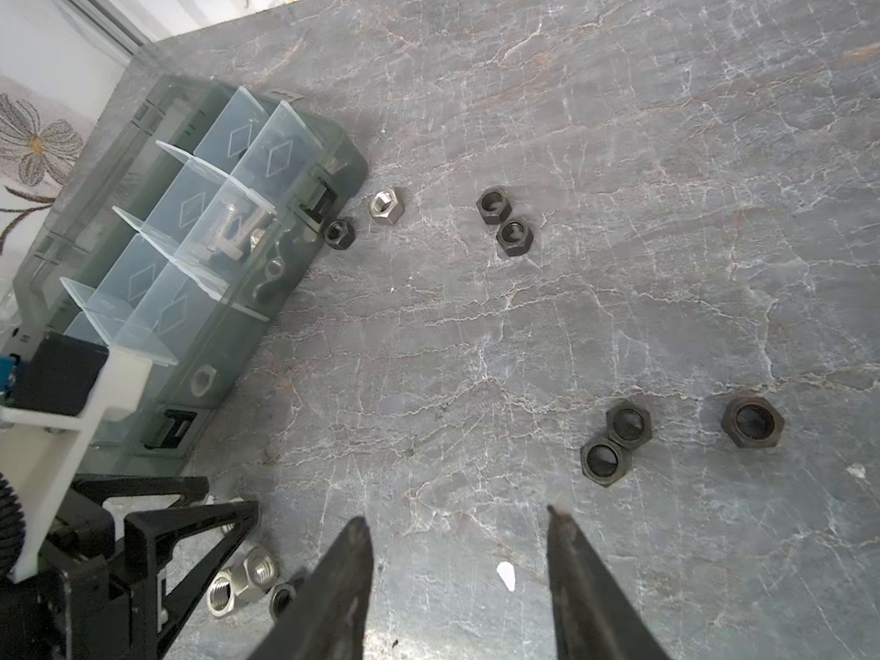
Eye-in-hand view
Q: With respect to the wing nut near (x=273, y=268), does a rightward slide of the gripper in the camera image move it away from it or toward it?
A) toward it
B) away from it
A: B
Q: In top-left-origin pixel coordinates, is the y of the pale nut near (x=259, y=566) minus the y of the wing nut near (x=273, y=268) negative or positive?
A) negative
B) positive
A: B
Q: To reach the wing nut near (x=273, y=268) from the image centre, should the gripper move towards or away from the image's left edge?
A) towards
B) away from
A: A
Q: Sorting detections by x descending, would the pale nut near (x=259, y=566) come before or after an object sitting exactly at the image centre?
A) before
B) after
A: B
